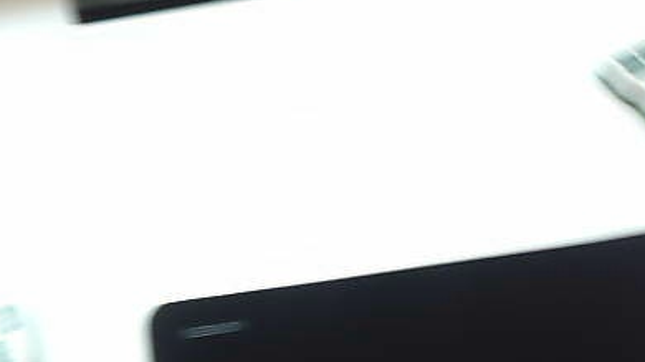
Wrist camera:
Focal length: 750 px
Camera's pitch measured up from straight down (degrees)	33 degrees
